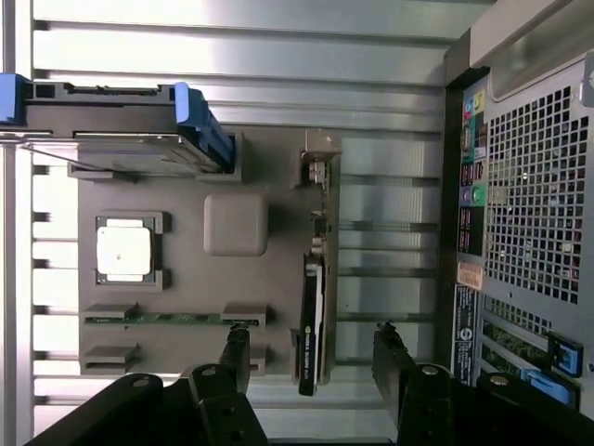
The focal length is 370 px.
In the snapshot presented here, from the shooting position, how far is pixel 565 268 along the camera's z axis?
0.186 m

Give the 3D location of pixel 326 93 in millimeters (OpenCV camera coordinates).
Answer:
(26, -114, 312)

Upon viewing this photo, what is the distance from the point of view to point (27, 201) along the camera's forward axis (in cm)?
30.8

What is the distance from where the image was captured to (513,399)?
0.087 m

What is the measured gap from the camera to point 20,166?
0.307 meters

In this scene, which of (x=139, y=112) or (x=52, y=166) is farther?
(x=52, y=166)

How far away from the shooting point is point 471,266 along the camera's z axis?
0.916 ft

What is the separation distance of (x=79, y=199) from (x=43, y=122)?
165 millimetres

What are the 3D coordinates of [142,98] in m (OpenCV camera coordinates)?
(-0.066, -0.055, 0.156)

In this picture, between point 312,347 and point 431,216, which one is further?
point 431,216

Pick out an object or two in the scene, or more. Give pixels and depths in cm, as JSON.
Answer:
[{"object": "gpu", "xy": [313, 297], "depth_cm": 23.7}]

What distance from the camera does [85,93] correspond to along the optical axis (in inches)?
6.12

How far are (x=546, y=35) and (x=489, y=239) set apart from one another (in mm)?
128

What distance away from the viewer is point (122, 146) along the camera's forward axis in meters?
0.173

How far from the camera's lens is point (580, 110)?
178 mm

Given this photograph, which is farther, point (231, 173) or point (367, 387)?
point (367, 387)

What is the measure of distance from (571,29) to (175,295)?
0.314 metres

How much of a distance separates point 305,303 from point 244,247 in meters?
0.086
